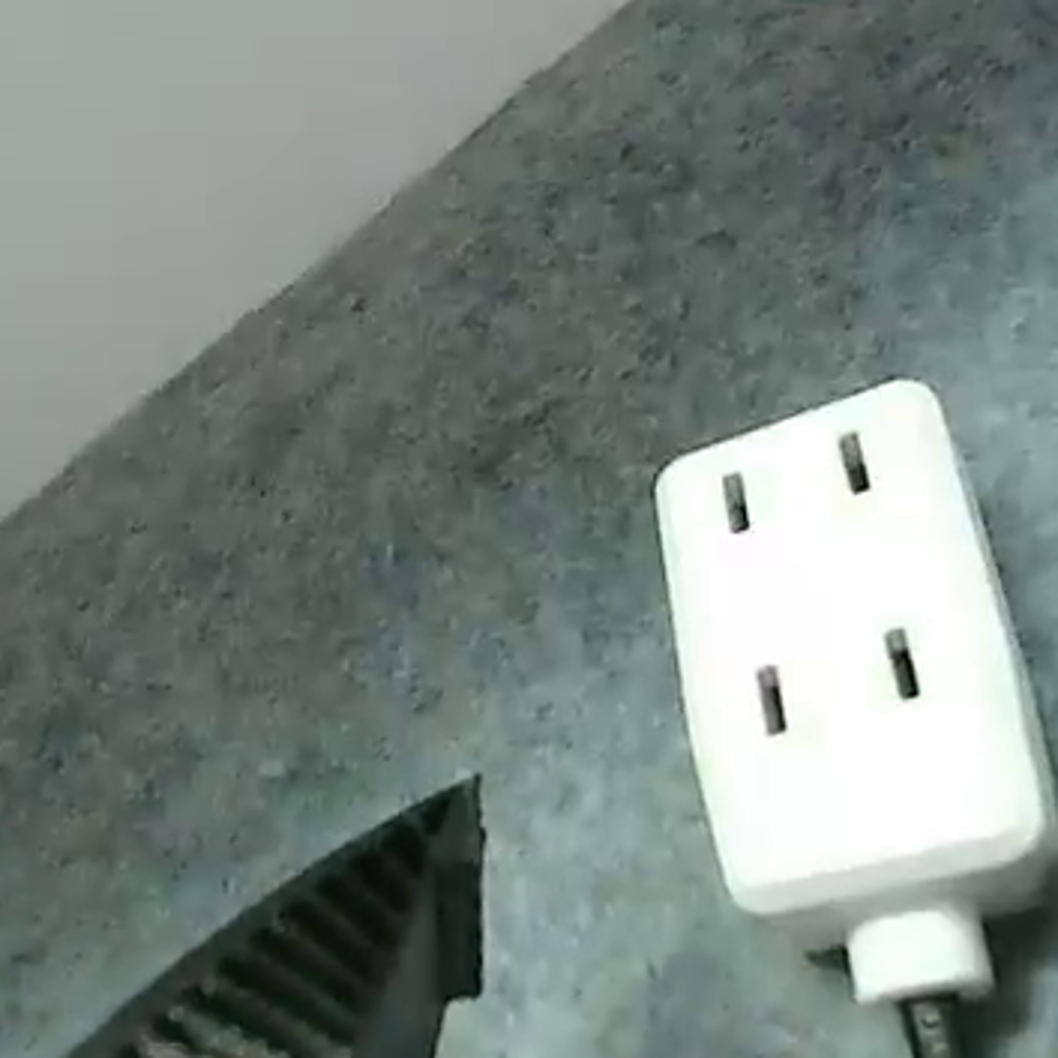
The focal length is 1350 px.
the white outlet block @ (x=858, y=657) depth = 11.3 centimeters
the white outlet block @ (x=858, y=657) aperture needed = 2.8 centimeters
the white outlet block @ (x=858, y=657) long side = 5.3 centimeters
